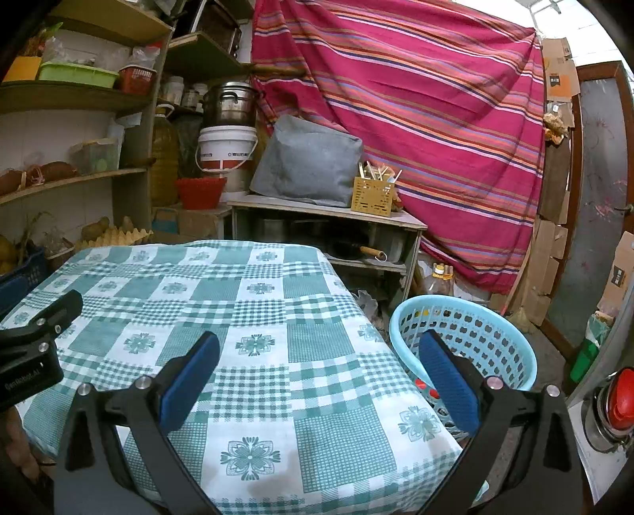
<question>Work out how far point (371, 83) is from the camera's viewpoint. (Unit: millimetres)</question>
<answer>That's 995 mm.</answer>
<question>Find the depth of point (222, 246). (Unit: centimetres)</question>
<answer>57 cm, roughly.</answer>
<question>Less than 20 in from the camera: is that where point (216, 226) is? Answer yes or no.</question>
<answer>No.</answer>
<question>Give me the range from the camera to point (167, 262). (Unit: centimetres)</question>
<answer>48 cm.</answer>
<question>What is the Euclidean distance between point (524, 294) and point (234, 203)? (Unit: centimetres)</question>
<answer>Roughly 181 cm in a straight line.</answer>
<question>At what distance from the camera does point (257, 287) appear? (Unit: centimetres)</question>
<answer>I'd say 43 cm.</answer>
